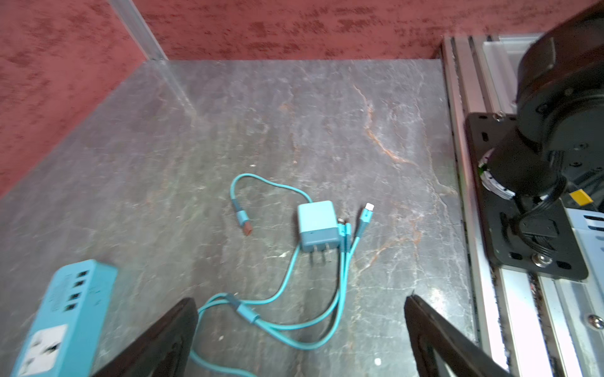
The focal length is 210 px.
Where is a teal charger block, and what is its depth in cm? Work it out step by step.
Pixel: (317, 221)
Endpoints: (299, 229), (337, 223)
Apparent size = √((337 − 299)² + (229 − 223)²) = 38 px
Real size ≈ 4.1 cm
Distance from the camera = focal length × real size ÷ apparent size = 210 × 4.1 ÷ 38 = 22.7 cm
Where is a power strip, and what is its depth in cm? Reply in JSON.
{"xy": [61, 341], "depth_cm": 20.4}
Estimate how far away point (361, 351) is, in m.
0.190
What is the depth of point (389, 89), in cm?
36.4
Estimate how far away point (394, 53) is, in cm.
46.1
